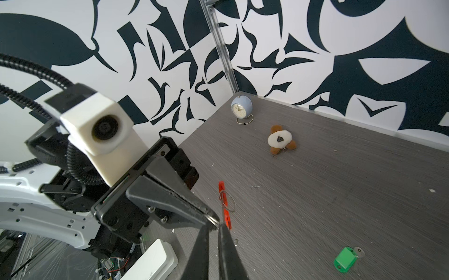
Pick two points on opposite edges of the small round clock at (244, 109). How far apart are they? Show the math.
Physical span ≈ 8.8 cm
Edges: (231, 110), (252, 109)
Apparent span = sqrt((252 - 231)^2 + (110 - 109)^2) = 21 px
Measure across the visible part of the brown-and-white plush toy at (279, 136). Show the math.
Physical span ≈ 8.9 cm
Edges: (276, 124), (283, 148)
Apparent span = sqrt((283 - 276)^2 + (148 - 124)^2) = 25 px
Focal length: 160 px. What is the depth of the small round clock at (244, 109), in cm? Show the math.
Depth = focal length * physical span / apparent span = 160 * 8.8 / 21 = 67.0 cm
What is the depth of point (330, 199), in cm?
38.2
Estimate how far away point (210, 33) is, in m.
0.731
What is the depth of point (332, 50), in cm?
43.9
